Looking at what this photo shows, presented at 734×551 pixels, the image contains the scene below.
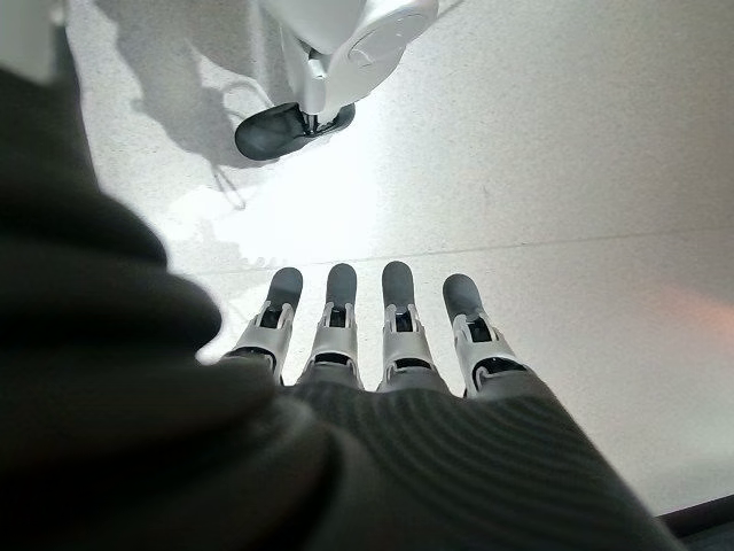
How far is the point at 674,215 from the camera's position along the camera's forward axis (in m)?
0.61

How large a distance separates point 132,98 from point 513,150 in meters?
0.56

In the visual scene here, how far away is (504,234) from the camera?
1.926ft

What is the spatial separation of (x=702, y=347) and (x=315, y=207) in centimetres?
88.6

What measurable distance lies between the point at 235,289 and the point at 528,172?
1.700 ft

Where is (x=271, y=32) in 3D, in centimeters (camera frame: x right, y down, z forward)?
(-9.1, -33.0, 45.5)

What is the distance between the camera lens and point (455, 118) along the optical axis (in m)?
0.52

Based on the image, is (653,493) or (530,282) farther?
(653,493)

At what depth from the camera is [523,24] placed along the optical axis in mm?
485

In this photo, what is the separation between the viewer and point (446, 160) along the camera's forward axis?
1.766 ft

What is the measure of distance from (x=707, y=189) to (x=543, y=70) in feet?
1.30

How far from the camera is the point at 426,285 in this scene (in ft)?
1.98

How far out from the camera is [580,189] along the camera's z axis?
0.57 meters

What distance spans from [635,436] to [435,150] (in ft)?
2.72

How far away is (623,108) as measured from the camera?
0.54 metres

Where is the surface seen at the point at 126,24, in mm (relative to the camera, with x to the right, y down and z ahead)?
(-271, -325, 428)

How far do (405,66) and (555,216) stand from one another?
353 mm

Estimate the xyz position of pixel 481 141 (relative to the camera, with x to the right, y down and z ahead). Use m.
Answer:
(0.223, -0.215, 0.534)

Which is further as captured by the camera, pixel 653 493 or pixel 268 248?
pixel 653 493

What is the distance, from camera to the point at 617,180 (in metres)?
0.57
